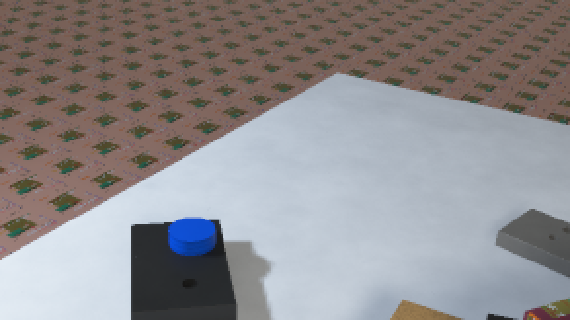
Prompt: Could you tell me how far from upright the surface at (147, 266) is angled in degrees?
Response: 90

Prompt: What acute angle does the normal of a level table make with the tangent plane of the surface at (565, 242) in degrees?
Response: 88

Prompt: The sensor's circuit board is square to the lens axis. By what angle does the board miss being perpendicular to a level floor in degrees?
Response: 26

